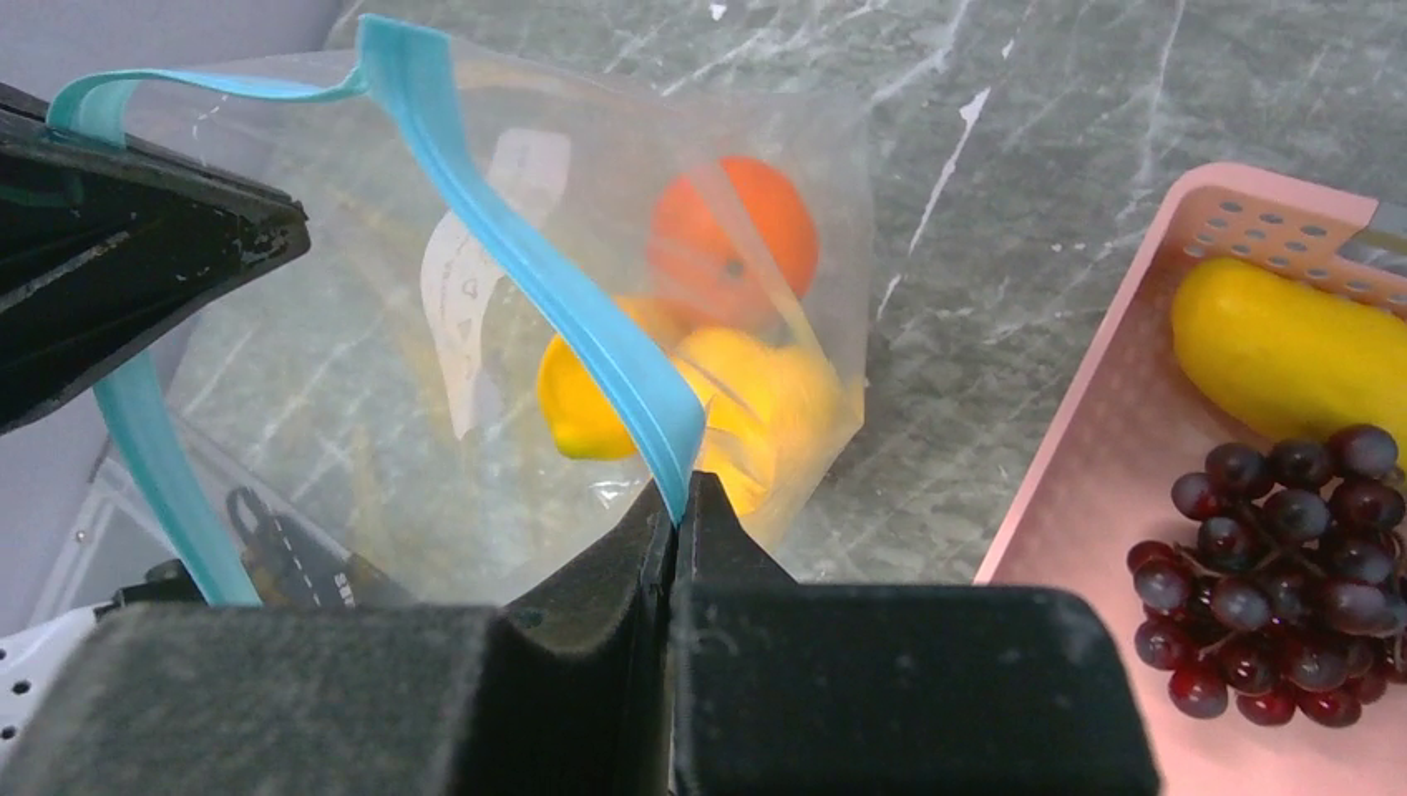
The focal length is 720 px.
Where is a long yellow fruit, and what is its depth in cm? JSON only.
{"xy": [1291, 355], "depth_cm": 29.1}
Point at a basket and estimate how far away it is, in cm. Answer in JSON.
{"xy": [1135, 427], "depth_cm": 34.8}
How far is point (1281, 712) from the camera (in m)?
0.286
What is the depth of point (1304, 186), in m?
0.269
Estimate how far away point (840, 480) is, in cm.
39.6
